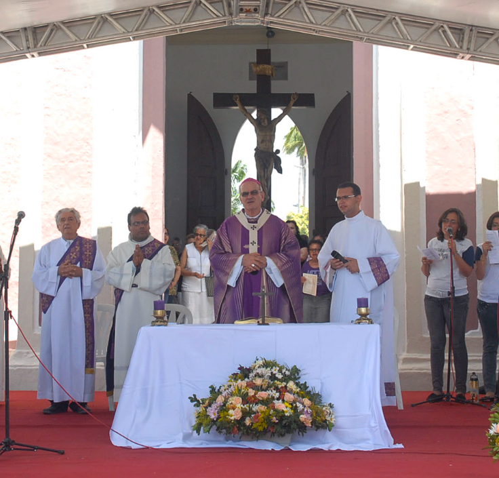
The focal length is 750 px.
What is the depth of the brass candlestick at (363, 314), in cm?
510.9
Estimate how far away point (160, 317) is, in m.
5.145
